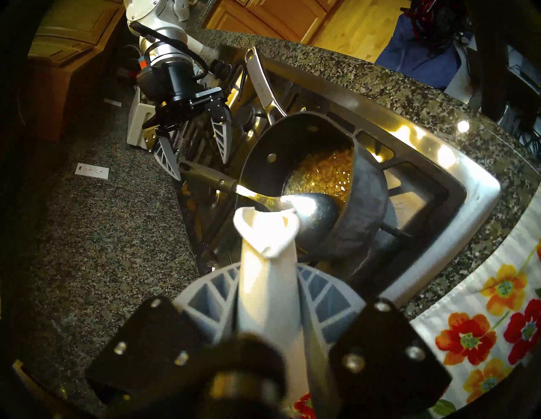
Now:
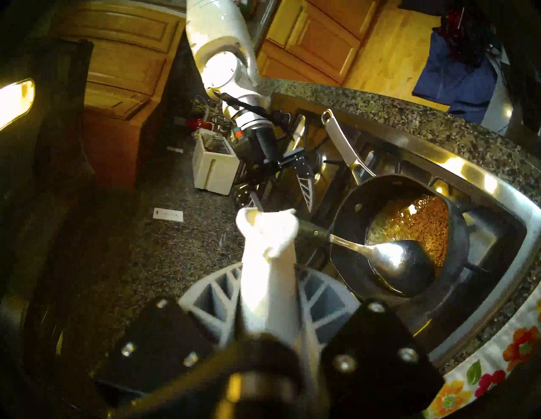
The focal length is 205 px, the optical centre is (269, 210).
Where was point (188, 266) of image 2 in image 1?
[107, 227]
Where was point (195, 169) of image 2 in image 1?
[130, 123]
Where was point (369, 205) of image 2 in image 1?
[285, 157]
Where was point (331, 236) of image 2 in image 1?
[238, 186]
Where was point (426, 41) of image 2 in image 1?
[392, 22]
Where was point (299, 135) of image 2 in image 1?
[238, 88]
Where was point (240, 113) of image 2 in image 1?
[155, 46]
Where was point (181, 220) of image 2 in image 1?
[105, 177]
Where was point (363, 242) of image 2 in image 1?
[278, 199]
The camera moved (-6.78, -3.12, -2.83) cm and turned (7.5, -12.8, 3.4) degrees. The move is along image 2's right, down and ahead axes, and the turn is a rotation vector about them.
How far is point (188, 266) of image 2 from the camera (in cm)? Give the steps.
Match in image 1: (107, 227)
Lens distortion: too large to triangulate
Depth by eye ≈ 62.2 cm
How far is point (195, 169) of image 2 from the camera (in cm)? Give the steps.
Match in image 1: (130, 123)
Lens distortion: too large to triangulate
Depth by eye ≈ 107.2 cm
